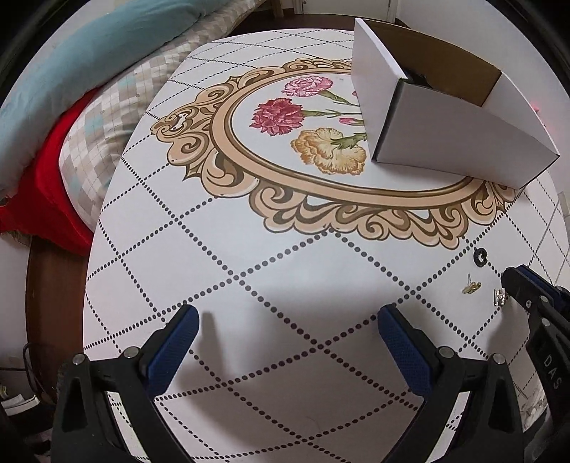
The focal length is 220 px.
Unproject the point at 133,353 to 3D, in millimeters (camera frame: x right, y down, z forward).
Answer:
(-60, 43, 62)

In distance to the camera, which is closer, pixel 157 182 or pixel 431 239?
pixel 431 239

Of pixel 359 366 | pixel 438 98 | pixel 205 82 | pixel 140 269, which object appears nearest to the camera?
pixel 438 98

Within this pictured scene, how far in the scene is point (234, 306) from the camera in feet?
0.394

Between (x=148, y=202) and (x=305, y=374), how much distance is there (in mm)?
166

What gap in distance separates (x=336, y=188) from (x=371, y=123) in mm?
54

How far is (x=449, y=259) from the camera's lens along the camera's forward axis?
11.4 centimetres

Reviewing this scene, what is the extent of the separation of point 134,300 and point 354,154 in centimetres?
18.9

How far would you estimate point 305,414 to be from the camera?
0.099 m

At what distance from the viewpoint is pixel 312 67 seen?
17.6cm

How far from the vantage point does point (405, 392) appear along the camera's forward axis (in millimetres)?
95

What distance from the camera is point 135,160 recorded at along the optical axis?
162 mm

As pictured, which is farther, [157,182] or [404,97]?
[157,182]

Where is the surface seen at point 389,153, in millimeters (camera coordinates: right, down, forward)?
(67, -58, 124)

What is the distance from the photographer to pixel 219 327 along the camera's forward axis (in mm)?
118

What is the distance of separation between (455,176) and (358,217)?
0.317 ft

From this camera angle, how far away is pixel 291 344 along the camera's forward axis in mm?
112

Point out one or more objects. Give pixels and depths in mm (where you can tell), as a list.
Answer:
- stud (471, 286): 107 mm
- box (455, 142): 98 mm
- hoop (480, 255)
